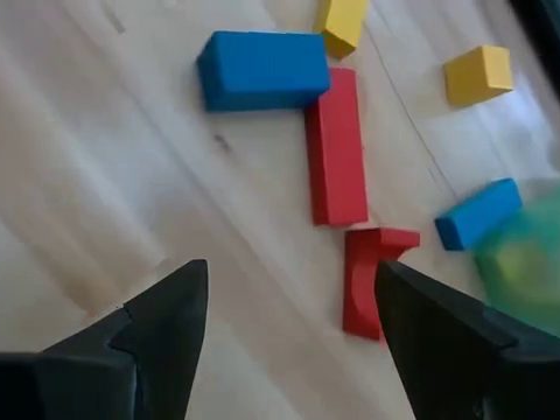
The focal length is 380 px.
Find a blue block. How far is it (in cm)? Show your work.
Pixel: (263, 68)
Edges: (198, 71), (328, 71)
Span in the image = 328 - 198 = 130 px
Physical span ≈ 6.6 cm
Depth = focal length * physical span / span in the image = 380 * 6.6 / 130 = 19.3 cm
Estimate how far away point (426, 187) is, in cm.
26.1
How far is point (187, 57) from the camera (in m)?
0.194
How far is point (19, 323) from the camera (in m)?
0.152
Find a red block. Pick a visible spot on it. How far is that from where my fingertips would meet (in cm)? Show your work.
Where the fingertips would meet: pixel (290, 277), depth ≈ 10.9 cm
Red block: pixel (333, 120), depth ≈ 21.2 cm
Ahead = object depth - fingertip depth = 21.2 - 10.9 = 10.3 cm
Right of the fingertips ≈ 3.4 cm
Down from the fingertips ≈ -7.0 cm
Distance = sqrt(ahead^2 + right^2 + down^2) = sqrt(10.3^2 + 3.4^2 + (-7.0)^2) = 12.9 cm
